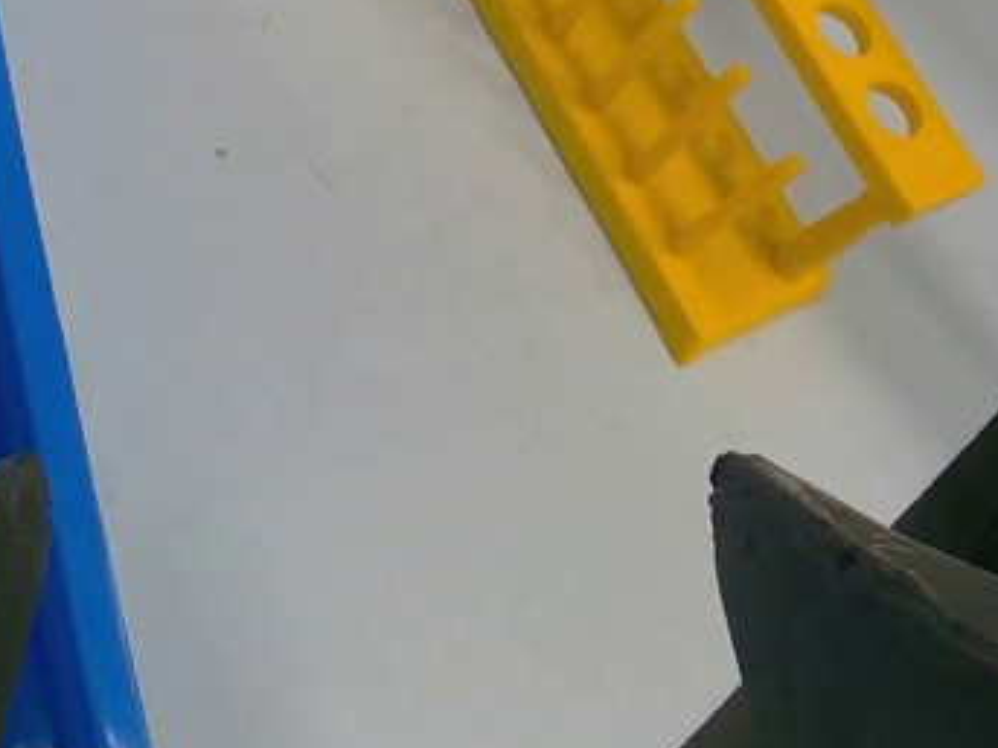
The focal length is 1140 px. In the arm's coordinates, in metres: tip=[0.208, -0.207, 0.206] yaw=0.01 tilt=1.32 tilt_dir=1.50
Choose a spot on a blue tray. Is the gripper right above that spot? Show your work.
Blue tray: pixel (16, 309)
Spot straight below the gripper: (171, 681)
Offset right in the picture ~ -0.051 m
Offset up in the picture ~ 0.067 m
Picture right, in the arm's axes = (cos(yaw), sin(yaw)) = (cos(0.01), sin(0.01)) = (1.000, 0.010)
Picture up, in the arm's axes = (-sin(yaw), cos(yaw)) = (-0.010, 1.000)
Move = offset right * picture right + offset up * picture up = -0.051 * (1.000, 0.010) + 0.067 * (-0.010, 1.000) = (-0.052, 0.066) m
Target = tip + move = (0.208, -0.207) + (-0.052, 0.066) = (0.156, -0.141) m
Length of the move = sqrt((-0.052)**2 + 0.066**2) = 0.084 m
Lined up (within 0.02 m)? 0.084 >= 0.02, so no
